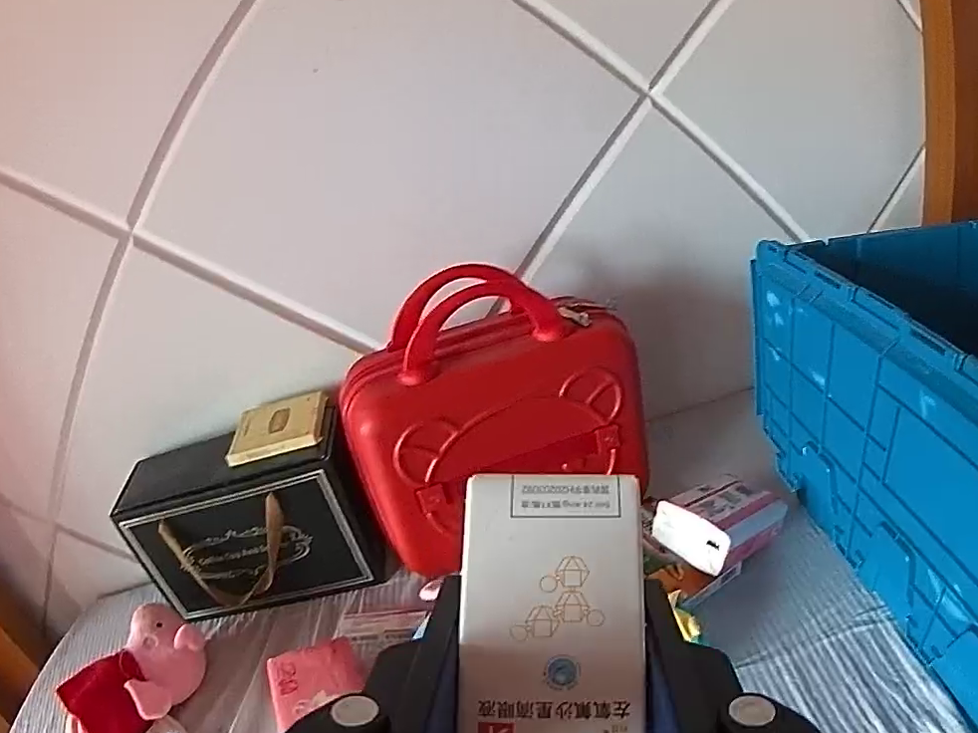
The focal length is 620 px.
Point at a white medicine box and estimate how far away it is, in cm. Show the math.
Position in the image: (551, 643)
Edges: (458, 651), (646, 651)
Size in the image = 646 - 458 = 188 px
Real size ≈ 3.0 cm
Depth = focal length * real size / size in the image = 620 * 3.0 / 188 = 9.9 cm
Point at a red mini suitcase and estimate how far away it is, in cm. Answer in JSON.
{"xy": [494, 424], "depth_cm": 56.4}
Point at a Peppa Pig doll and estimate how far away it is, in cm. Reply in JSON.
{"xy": [135, 678], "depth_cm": 48.7}
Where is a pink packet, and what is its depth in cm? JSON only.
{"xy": [312, 683], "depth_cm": 49.6}
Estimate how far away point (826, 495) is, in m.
0.51
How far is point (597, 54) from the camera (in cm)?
57.5
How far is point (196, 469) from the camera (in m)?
0.58
